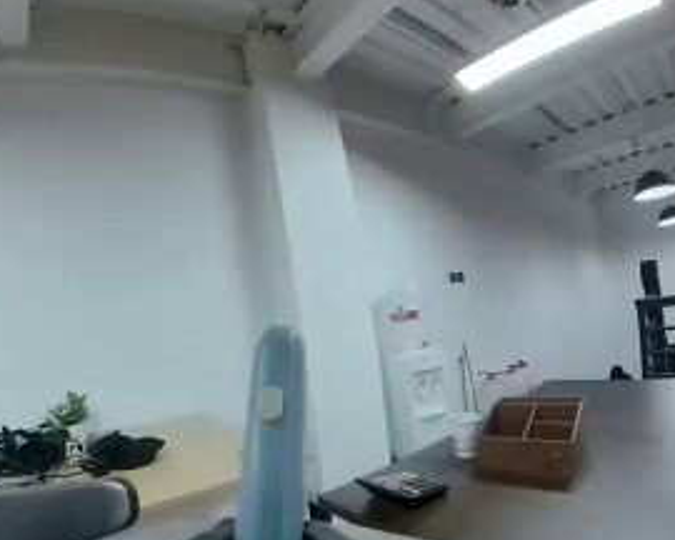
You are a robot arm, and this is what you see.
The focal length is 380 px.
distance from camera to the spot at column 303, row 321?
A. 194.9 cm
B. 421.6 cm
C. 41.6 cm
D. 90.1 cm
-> A. 194.9 cm
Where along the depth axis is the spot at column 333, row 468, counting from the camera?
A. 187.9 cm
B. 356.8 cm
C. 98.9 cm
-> A. 187.9 cm
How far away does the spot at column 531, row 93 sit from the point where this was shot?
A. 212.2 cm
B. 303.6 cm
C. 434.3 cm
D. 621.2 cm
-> B. 303.6 cm
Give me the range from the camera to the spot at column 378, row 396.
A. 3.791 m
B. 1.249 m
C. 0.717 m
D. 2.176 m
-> D. 2.176 m
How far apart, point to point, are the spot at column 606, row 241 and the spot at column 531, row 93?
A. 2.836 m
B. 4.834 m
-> B. 4.834 m
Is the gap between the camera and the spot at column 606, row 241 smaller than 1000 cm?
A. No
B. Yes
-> B. Yes
